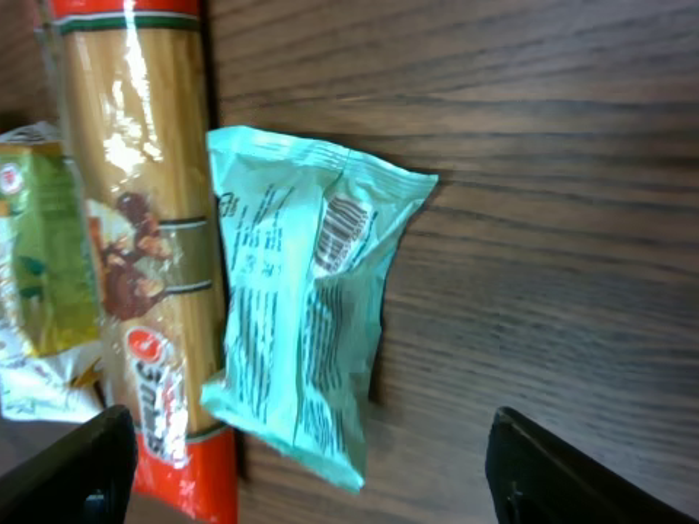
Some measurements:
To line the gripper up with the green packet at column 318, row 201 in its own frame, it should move 3 millimetres to the right and 24 millimetres up.
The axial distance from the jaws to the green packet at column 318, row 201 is 76 millimetres.
